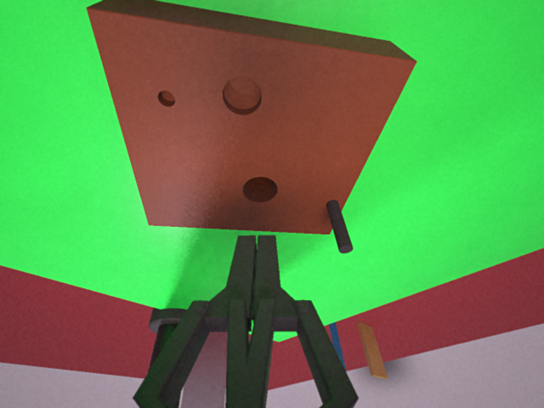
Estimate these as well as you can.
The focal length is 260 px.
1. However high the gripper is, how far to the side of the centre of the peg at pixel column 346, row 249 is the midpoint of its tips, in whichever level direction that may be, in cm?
8.0 cm
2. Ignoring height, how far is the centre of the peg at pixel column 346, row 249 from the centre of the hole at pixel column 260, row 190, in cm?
6.5 cm
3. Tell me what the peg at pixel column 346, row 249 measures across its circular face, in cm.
1.1 cm
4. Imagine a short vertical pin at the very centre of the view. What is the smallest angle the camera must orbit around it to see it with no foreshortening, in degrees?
44°
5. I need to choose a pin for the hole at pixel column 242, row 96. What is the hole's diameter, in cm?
2.3 cm
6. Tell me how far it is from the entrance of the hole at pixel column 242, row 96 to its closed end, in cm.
0.8 cm
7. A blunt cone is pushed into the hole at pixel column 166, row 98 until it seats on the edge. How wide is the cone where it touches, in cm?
1.0 cm
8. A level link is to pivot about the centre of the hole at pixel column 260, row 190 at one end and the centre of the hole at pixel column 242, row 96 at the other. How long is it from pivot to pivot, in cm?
7.7 cm
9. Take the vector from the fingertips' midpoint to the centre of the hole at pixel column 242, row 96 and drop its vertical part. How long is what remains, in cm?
4.9 cm
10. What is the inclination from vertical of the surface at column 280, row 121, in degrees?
90°
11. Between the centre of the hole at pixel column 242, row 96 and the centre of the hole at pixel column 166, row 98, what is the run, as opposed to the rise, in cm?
4.5 cm
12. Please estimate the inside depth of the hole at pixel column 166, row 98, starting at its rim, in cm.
0.8 cm
